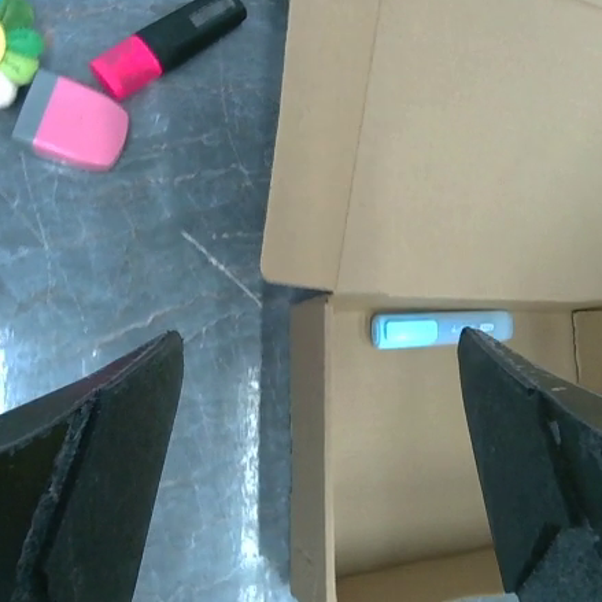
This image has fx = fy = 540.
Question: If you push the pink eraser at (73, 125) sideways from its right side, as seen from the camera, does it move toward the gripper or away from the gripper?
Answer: Away from the gripper

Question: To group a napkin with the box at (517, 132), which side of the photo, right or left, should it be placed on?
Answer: Right

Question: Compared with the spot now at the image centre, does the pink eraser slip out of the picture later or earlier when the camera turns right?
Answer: Earlier

